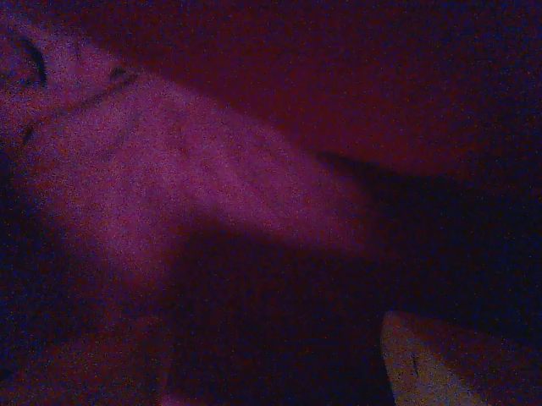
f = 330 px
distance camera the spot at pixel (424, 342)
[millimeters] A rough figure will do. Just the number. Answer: 72
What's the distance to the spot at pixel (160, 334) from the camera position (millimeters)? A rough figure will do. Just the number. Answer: 85
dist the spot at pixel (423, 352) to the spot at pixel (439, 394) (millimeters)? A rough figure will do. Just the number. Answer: 8
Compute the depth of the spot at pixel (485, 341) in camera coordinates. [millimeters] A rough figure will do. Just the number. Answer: 71
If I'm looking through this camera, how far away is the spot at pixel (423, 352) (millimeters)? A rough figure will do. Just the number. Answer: 70
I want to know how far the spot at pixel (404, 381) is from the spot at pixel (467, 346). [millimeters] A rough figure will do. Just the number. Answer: 19
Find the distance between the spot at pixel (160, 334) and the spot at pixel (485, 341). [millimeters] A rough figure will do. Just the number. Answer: 77
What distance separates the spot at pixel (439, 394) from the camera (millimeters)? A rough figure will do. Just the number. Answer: 64
